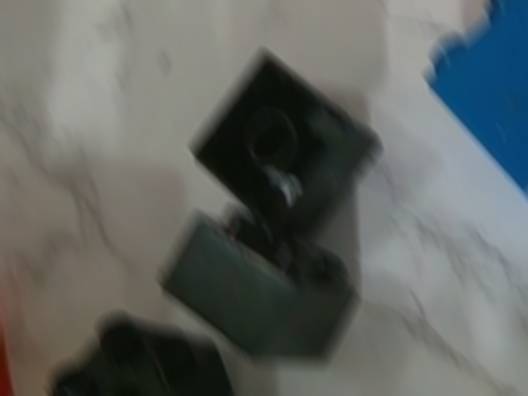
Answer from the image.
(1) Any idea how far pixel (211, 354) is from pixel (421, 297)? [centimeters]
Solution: Somewhere around 5.2 cm.
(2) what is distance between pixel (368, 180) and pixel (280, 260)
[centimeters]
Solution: Approximately 3.7 cm.
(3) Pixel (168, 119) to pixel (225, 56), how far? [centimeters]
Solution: About 2.5 cm, straight-line.
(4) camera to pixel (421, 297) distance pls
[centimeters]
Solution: 18.9 cm from the camera.
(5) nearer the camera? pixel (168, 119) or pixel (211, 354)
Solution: Closer: pixel (211, 354)
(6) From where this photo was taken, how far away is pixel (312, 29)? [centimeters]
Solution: About 21.8 cm from the camera.
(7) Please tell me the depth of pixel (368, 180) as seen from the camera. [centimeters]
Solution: Depth: 20.2 cm.
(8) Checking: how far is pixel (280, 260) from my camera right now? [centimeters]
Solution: The camera is 17.7 cm from pixel (280, 260).
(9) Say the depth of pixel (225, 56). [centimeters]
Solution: The depth is 23.2 cm.
